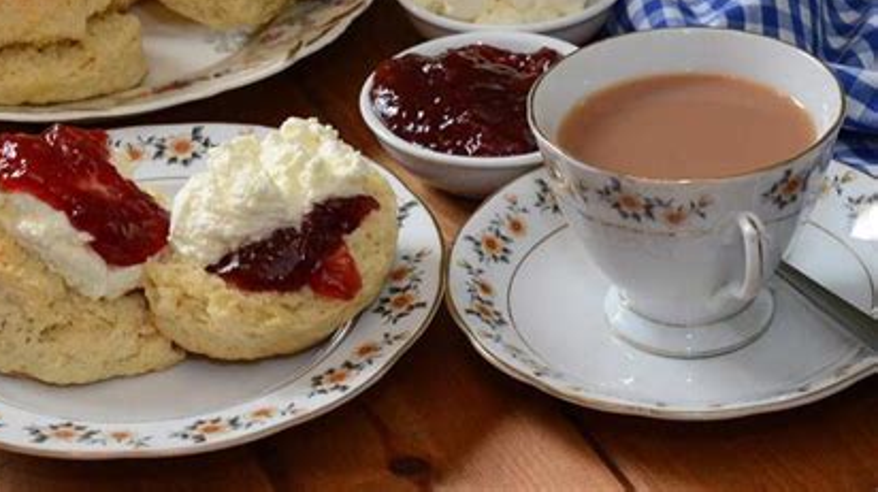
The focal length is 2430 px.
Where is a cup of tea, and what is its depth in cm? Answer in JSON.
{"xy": [687, 173], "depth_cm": 65.8}
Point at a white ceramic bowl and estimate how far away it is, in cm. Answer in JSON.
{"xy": [557, 26], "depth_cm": 84.7}
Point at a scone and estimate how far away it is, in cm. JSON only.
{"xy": [43, 263], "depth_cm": 68.9}
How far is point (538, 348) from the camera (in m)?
0.691
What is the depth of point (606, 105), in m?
0.692
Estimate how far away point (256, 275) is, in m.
0.679
